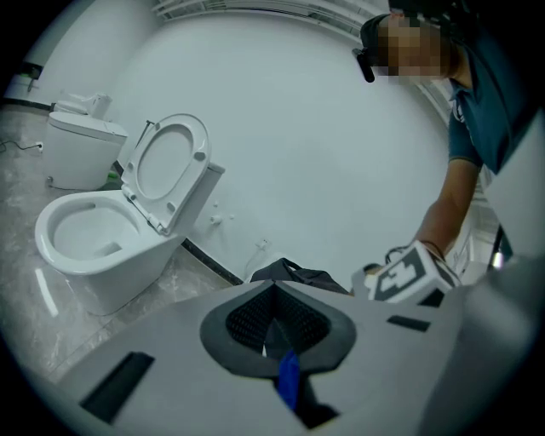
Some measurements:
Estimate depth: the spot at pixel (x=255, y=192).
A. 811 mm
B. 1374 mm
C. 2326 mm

A. 811 mm

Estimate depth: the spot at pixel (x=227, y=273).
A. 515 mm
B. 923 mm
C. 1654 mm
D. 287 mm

B. 923 mm

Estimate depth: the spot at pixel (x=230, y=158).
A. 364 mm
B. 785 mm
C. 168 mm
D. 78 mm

B. 785 mm

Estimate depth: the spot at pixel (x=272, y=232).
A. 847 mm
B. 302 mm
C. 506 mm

A. 847 mm

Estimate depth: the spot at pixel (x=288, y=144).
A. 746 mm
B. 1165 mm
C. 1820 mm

A. 746 mm

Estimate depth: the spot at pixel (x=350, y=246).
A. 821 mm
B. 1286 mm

A. 821 mm

